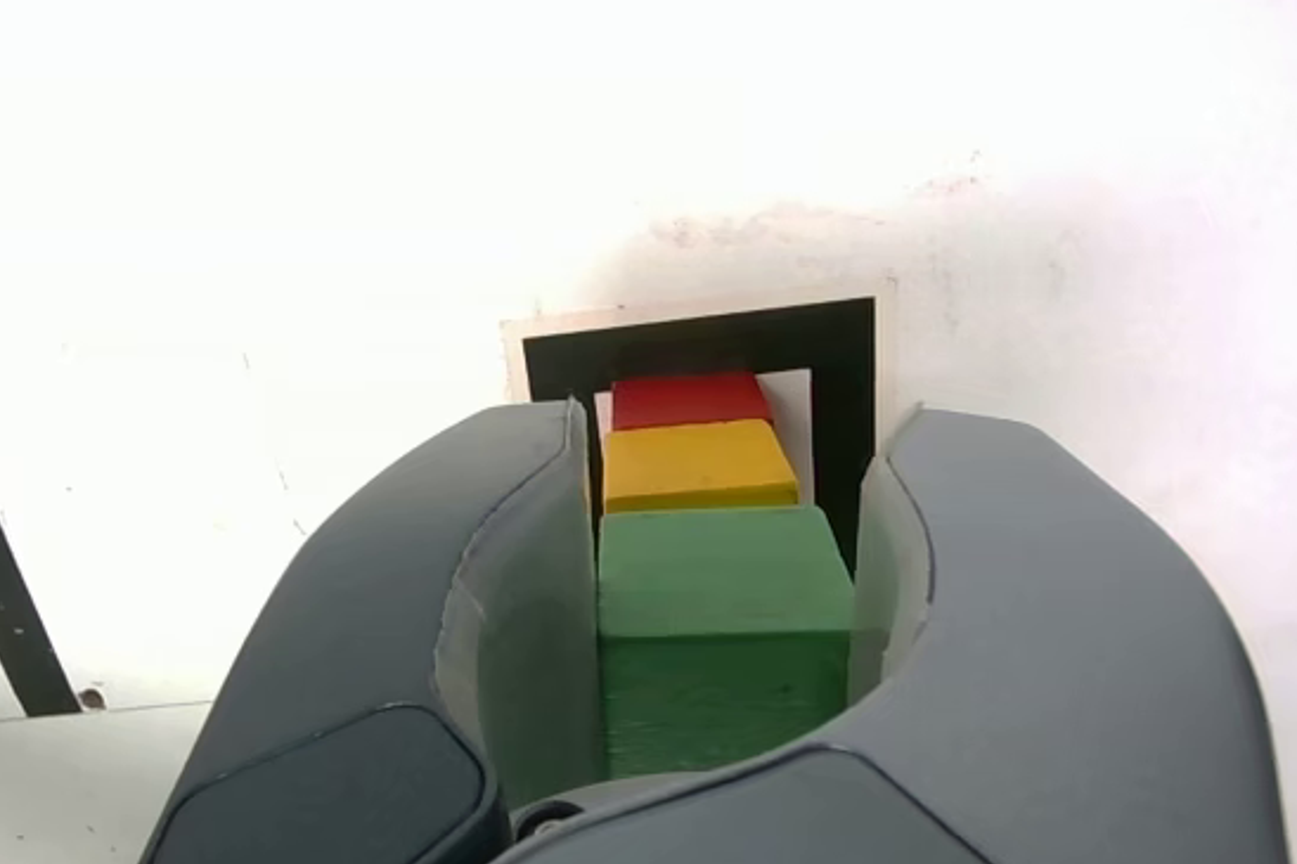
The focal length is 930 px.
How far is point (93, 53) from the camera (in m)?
0.231
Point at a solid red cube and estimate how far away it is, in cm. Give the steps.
Location: (652, 401)
Edges: (614, 405), (763, 395)
Size in the image = √((763 - 614)² + (405 - 395)²) = 149 px
True size ≈ 3.9 cm
Distance from the camera = focal length · true size / size in the image = 930 · 3.9 / 149 = 24.3 cm
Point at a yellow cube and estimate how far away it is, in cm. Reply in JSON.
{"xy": [689, 465], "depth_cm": 19.8}
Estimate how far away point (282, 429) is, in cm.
27.0
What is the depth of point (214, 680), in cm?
30.6
